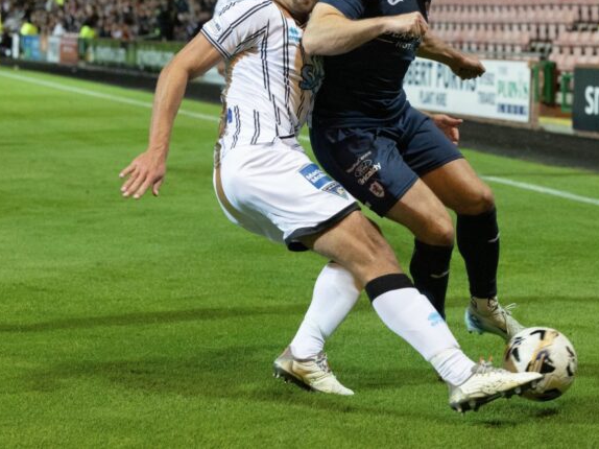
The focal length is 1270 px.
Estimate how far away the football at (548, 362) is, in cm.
488.7
